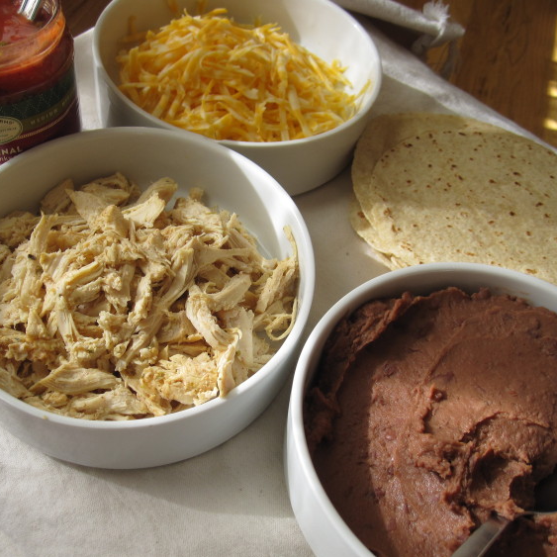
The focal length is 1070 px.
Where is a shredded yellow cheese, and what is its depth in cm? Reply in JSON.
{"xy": [235, 80], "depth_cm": 54.9}
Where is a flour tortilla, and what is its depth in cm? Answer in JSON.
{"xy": [370, 156], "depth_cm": 56.5}
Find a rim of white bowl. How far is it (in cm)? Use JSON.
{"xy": [151, 420], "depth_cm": 42.4}
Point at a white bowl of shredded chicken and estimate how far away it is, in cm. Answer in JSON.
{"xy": [126, 294], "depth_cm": 46.6}
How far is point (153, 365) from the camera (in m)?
0.46
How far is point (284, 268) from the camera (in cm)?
49.2
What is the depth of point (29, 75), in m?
0.47
